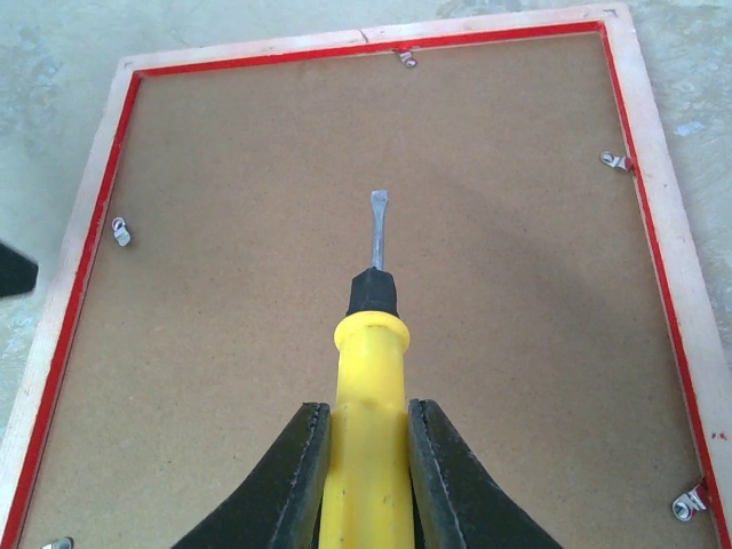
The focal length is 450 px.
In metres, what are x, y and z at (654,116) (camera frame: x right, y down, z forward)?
(0.159, -0.086, 0.245)

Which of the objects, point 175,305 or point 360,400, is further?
point 175,305

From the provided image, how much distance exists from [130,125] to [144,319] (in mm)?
144

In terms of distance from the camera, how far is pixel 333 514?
0.261 feet

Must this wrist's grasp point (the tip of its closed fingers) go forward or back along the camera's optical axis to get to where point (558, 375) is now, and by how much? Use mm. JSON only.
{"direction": "forward", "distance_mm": 107}

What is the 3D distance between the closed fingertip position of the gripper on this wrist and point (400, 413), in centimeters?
0.7

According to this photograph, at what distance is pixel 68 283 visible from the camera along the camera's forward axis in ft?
0.841

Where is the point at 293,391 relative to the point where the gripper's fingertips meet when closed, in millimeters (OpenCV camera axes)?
(-36, 24, 121)

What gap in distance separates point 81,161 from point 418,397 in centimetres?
28.0

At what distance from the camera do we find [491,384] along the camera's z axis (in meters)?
0.205

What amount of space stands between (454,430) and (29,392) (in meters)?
0.252

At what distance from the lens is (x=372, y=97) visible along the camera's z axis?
28.0 centimetres

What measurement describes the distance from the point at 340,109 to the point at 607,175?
15.9 cm

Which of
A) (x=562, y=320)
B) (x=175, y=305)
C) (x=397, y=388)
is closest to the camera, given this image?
(x=397, y=388)

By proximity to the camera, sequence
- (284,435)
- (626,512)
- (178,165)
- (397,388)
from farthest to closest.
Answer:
(178,165) > (626,512) > (397,388) > (284,435)

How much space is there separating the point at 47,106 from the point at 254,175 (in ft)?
0.654

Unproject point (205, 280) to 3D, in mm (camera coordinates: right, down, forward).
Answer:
(-89, 5, 247)

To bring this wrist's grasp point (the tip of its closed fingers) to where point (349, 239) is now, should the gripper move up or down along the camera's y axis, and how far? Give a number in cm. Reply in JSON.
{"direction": "up", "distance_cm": 5.1}

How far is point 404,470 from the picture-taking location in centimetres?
8.6

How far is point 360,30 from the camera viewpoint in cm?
29.2

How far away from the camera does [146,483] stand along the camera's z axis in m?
0.210

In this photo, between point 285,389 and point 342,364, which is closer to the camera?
point 342,364

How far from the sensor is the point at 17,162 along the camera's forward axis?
0.319 metres

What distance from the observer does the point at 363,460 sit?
85 millimetres

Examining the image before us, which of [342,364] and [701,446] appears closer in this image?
[342,364]

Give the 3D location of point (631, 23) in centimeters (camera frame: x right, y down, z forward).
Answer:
(16.1, -15.0, 26.8)
